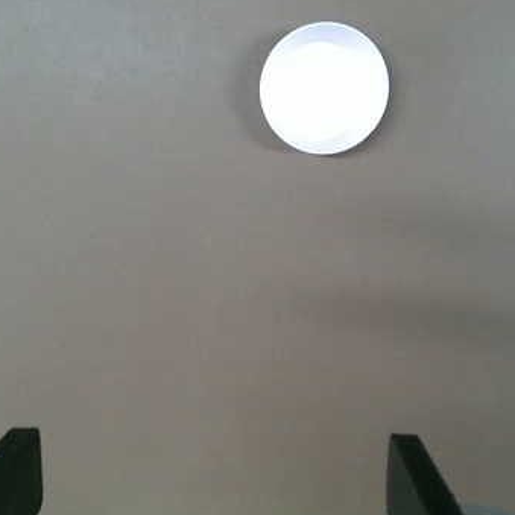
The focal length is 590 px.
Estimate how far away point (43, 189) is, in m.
0.623
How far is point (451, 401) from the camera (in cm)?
64.6
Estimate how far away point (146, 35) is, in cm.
58.7
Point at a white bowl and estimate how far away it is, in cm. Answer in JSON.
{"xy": [324, 75], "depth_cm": 58.1}
